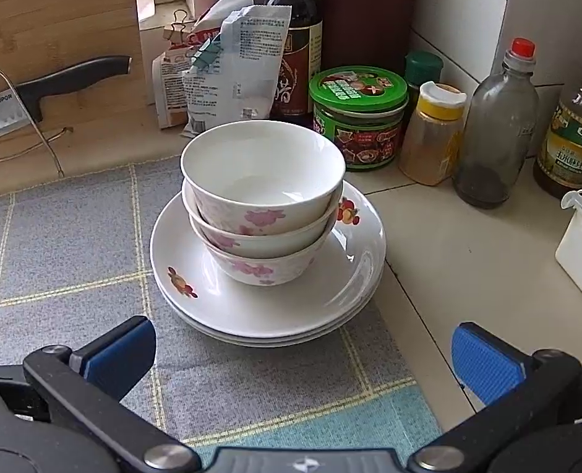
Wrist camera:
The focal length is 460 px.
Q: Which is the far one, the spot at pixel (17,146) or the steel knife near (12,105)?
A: The spot at pixel (17,146).
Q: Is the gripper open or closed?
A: It is open.
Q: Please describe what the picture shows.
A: The picture shows a stack of white bowls with pink floral decoration resting on white plates upon a grey checked cloth, with bottles, jars and packets behind them and the two blue-padded fingers of a gripper in the foreground.
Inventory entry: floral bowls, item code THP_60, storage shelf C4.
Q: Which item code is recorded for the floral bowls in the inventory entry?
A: THP_60
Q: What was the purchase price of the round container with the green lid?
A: The price of that container cannot be determined from the photograph.
